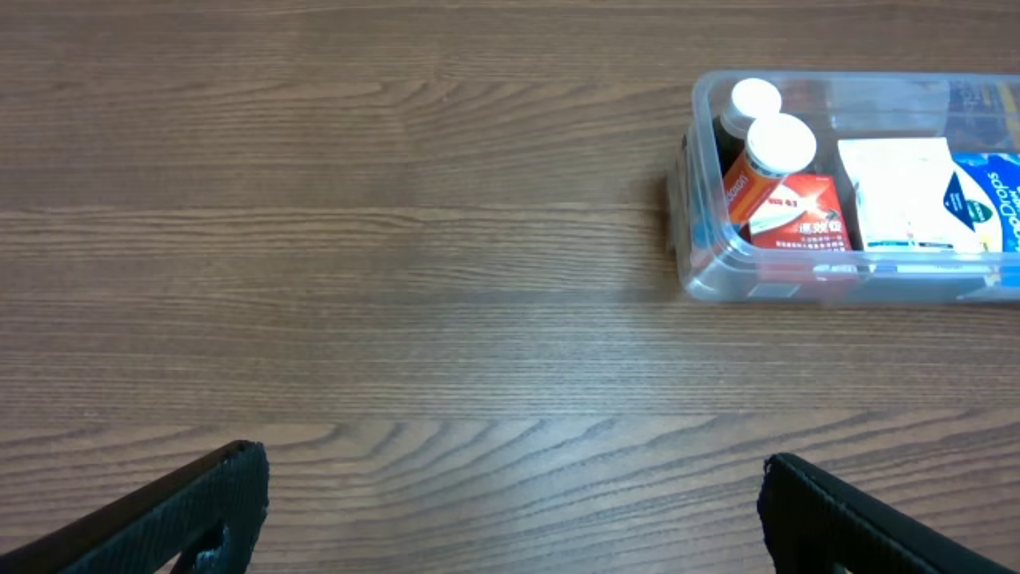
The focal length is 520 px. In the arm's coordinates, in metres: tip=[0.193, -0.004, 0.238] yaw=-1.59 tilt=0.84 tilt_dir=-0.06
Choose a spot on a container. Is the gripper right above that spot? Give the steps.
Container: pixel (851, 104)
Where the gripper would land: (491, 488)
Offset right in the image: about 0.237 m
Offset up in the image: about 0.245 m
Image right, in the arm's axes = (cos(yaw), sin(yaw)) = (cos(-1.59), sin(-1.59)) = (-0.019, -1.000)
Image up, in the arm's axes = (-sin(yaw), cos(yaw)) = (1.000, -0.019)
Move = offset right * image right + offset up * image up = 0.237 * (-0.019, -1.000) + 0.245 * (1.000, -0.019) = (0.240, -0.242) m
Target = tip + move = (0.193, -0.004) + (0.240, -0.242) = (0.433, -0.246) m
Distance to move = sqrt(0.240^2 + (-0.242)^2) = 0.341 m
Lined up (within 0.02 m)? 0.341 >= 0.02, so no
